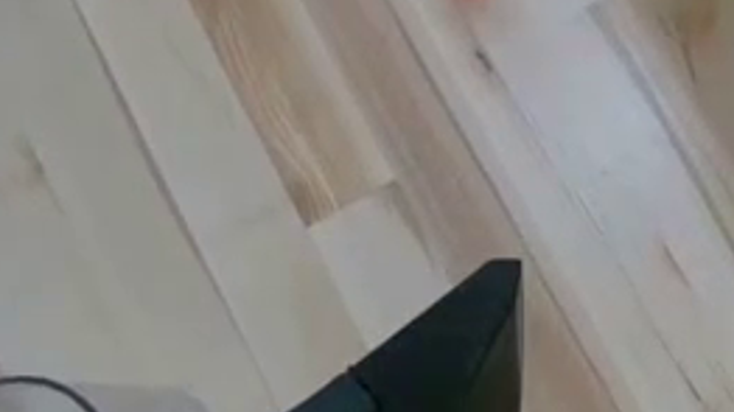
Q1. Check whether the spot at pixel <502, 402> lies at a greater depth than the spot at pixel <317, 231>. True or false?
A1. false

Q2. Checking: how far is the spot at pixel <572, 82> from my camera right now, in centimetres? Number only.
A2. 39.4

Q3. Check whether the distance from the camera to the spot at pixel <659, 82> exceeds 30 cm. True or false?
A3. true

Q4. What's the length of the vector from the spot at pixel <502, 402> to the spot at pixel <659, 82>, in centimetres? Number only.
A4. 32.8

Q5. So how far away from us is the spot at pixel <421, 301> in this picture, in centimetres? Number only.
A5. 39.6

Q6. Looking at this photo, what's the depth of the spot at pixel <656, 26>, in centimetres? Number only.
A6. 39.0

